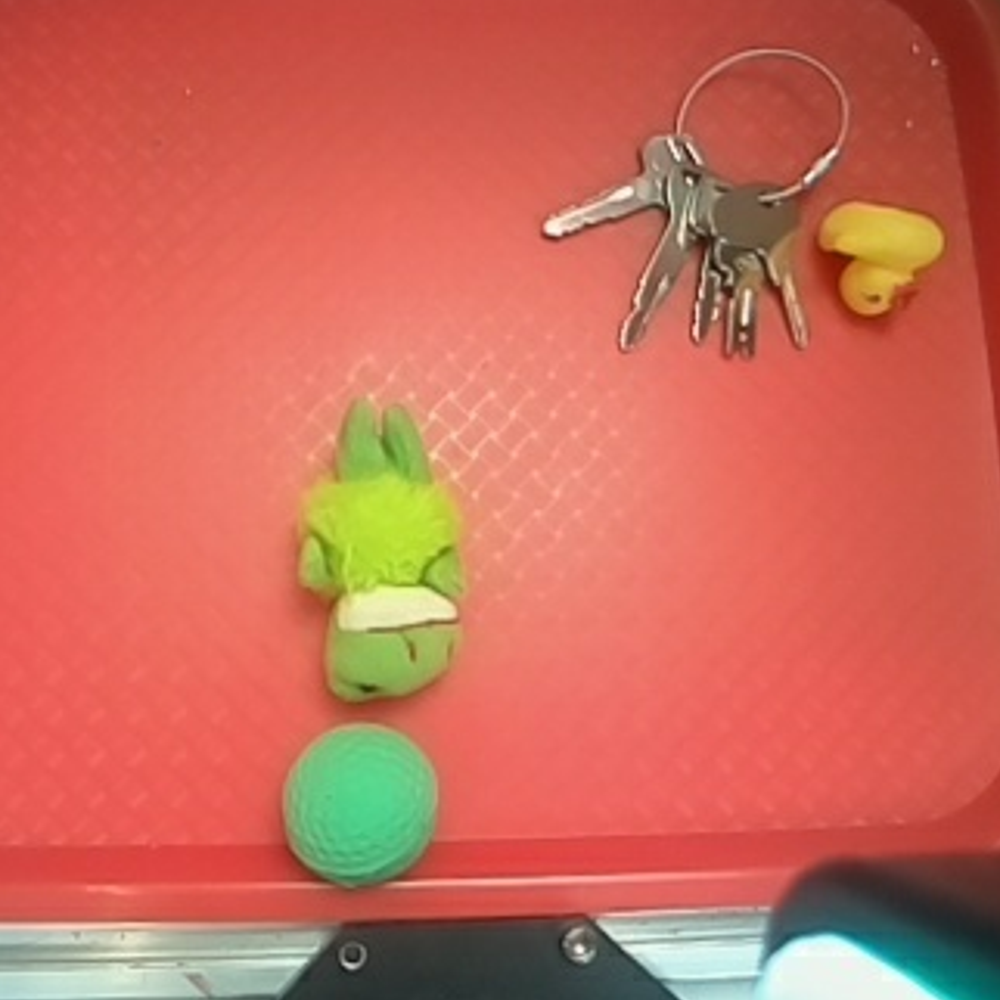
Is the width of the teal-green ball above 5.9 cm? (Y/N)
N.

Depth estimate for the teal-green ball, please.
About 25.5 cm.

